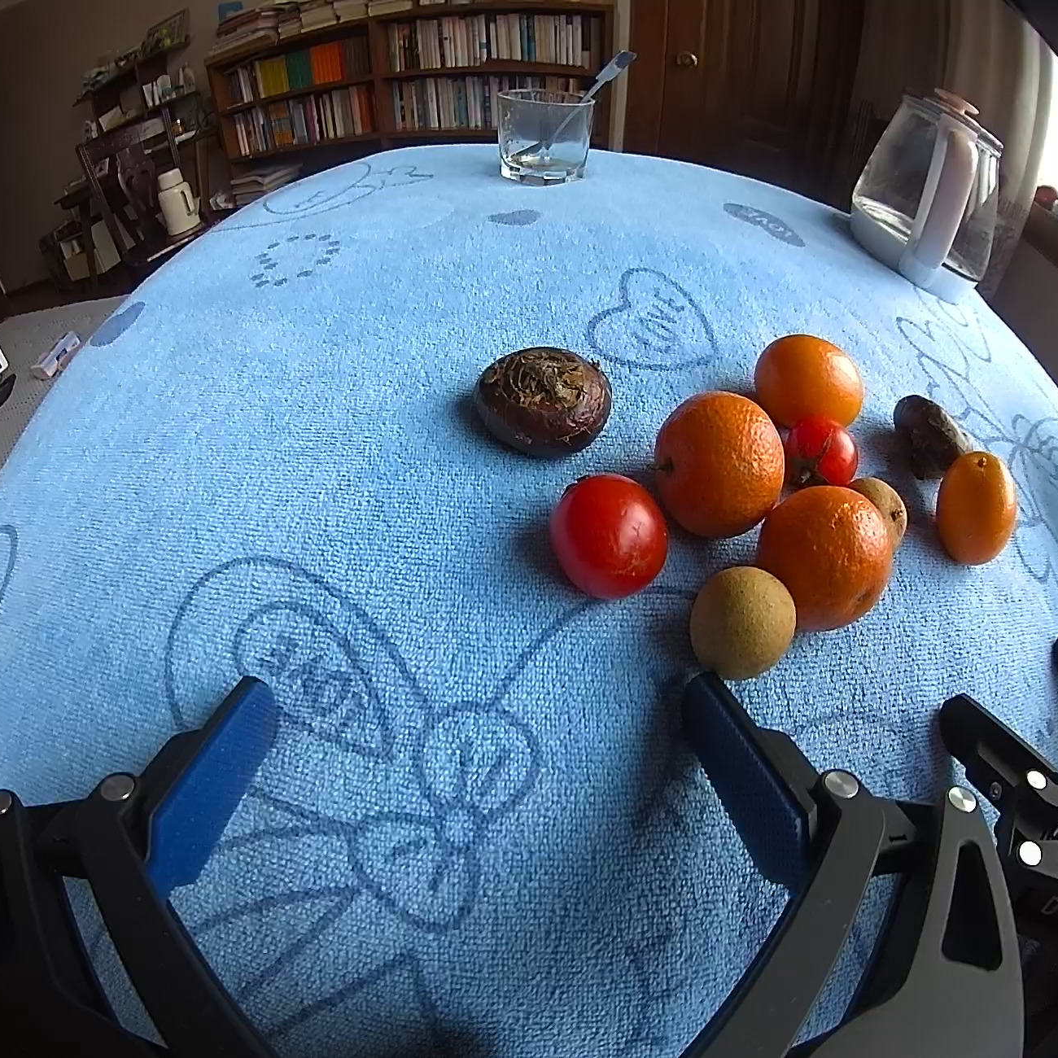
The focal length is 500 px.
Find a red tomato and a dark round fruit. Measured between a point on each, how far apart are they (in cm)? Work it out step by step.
Red tomato: at (608, 526), depth ≈ 11.1 cm
Dark round fruit: at (545, 402), depth ≈ 14.1 cm
Offset across the image ≈ 3.8 cm
Depth offset = 14.1 - 11.1 = 3.0 cm
Straight-line distance = √(offset across the image² + depth offset²) = √(3.8² + 3.0²) = 4.8 cm
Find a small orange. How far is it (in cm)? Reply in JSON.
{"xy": [717, 446], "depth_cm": 11.2}
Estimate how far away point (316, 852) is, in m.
0.087
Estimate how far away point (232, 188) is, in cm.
167.7
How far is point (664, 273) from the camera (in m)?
0.220
